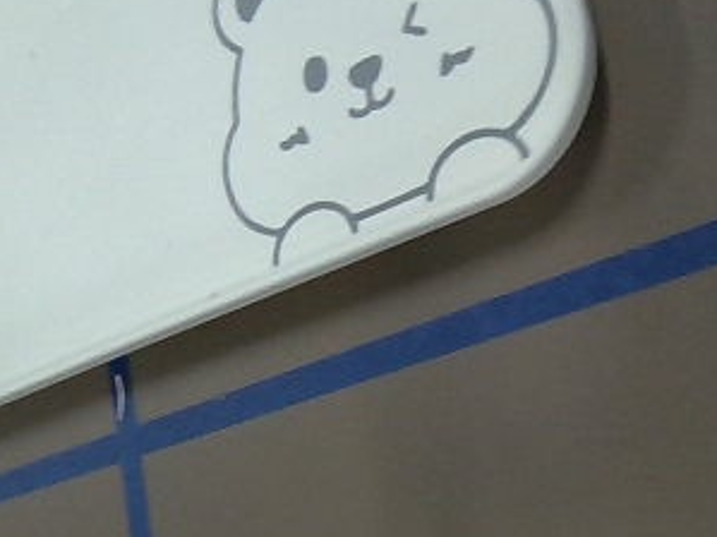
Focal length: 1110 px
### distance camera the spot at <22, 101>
41.7 centimetres

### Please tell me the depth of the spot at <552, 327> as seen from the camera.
26.7 centimetres

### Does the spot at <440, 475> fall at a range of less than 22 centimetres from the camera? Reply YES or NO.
NO

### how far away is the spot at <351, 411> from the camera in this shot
30.4 centimetres

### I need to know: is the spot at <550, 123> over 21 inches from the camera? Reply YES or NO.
NO

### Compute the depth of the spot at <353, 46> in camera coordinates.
31.8 centimetres

